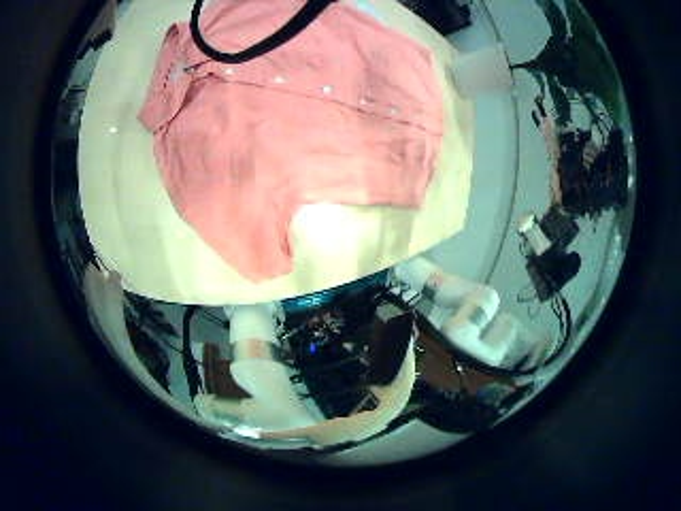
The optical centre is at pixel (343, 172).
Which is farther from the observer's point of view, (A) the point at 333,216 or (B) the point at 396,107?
(B) the point at 396,107

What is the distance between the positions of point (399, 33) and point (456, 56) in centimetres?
36.2

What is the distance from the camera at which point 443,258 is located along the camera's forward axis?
105.2cm

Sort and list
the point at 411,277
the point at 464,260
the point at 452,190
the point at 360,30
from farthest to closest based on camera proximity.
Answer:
1. the point at 464,260
2. the point at 452,190
3. the point at 411,277
4. the point at 360,30

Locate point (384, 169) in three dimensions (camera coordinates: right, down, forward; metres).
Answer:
(0.084, -0.007, 0.325)

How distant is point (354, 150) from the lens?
11.25 inches

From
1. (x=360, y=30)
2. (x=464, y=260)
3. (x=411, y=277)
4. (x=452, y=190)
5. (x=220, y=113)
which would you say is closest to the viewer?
(x=220, y=113)

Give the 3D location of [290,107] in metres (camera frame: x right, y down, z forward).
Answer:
(-0.081, -0.100, 0.230)

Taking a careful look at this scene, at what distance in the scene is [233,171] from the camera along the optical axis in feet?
0.663

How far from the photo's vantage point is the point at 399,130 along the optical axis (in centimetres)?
33.8

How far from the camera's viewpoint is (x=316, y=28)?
0.753ft

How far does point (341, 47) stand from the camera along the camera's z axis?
25.7 cm

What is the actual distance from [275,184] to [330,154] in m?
0.101

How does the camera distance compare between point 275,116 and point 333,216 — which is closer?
point 275,116

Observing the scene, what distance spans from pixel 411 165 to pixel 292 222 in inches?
11.46

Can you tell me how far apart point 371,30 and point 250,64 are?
0.271 metres

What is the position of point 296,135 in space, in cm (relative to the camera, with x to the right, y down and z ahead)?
(-7.1, -5.8, 24.0)

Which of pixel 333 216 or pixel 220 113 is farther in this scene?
pixel 333 216

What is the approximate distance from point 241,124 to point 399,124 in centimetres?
30.3

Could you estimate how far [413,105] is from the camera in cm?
35.6

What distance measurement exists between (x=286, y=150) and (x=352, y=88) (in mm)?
164

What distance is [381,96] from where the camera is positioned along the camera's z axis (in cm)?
30.8

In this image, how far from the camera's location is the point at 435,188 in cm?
43.0
